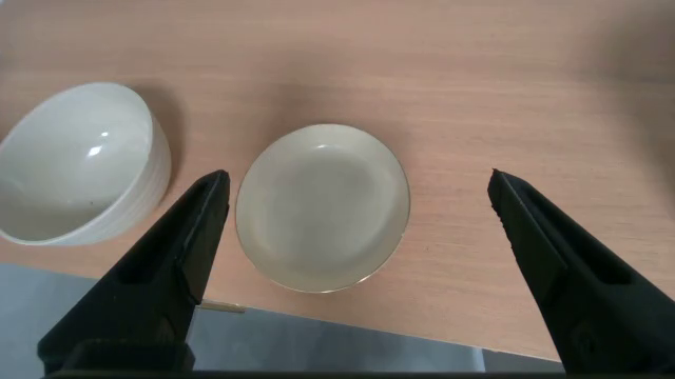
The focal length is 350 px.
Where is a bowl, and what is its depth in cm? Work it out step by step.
Location: (324, 196)
Edge pixels: (265, 275), (379, 142)
Size in the image = √((379 − 265)² + (275 − 142)²) = 175 px
Real size ≈ 15.1 cm
Depth = focal length × real size / size in the image = 350 × 15.1 / 175 = 30.2 cm
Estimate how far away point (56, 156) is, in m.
0.34
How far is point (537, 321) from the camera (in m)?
0.25
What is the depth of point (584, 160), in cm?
29.5
